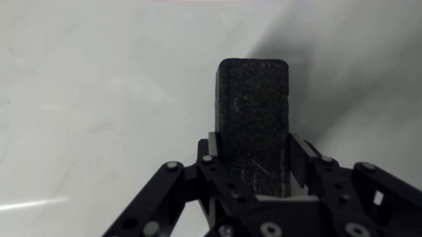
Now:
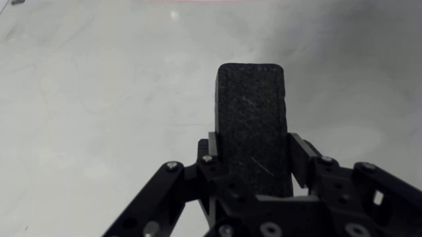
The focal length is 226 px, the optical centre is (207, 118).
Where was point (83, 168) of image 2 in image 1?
[54, 50]
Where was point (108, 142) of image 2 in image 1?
[77, 24]
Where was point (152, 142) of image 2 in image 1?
[120, 22]
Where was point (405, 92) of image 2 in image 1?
out of view
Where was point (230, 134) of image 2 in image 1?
moved
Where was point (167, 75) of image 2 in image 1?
out of view
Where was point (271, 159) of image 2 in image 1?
moved
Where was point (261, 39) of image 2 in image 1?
out of view
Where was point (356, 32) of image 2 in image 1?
out of view
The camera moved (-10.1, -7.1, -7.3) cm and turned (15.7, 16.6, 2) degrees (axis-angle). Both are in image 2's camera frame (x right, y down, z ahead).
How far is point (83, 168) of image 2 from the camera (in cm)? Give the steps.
Match in image 1: (54, 50)
Lens distortion: small
With the camera's turn undone = (54, 50) rotated by (-15.7, -16.6, -2) degrees = (-59, 112)
Shift in x = -59 - 83 = -142 px
Pixels from centre = -59 - 207 = -266 px
Depth = (focal length * move right - pixels from centre * move ahead) / shift = (226 * (-10.1) - (-266) * (-7.3)) / (-142) = (-2282.6 - 1941.8) / (-142) = -4224.4 / (-142) = 29.7 cm
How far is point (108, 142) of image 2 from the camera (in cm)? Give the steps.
Match in image 1: (77, 24)
Lens distortion: small
With the camera's turn undone = (77, 24) rotated by (-15.7, -16.6, -2) degrees = (-17, 84)
Shift in x = -17 - 108 = -125 px
Pixels from centre = -17 - 207 = -224 px
Depth = (focal length * move right - pixels from centre * move ahead) / shift = (226 * (-10.1) - (-224) * (-7.3)) / (-125) = (-2282.6 - 1635.2) / (-125) = -3917.8 / (-125) = 31.3 cm
